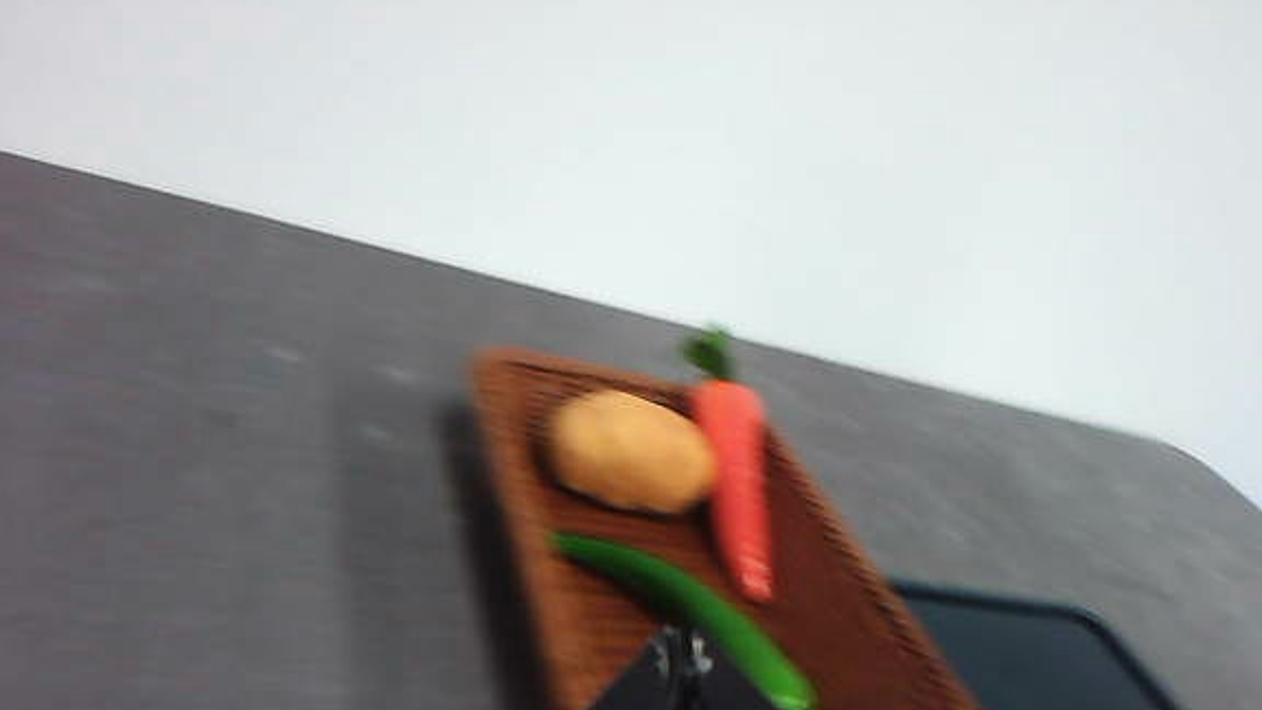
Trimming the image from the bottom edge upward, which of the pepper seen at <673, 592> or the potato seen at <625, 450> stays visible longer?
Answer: The potato.
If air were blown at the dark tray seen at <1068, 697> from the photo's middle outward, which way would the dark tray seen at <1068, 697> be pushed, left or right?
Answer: Right.
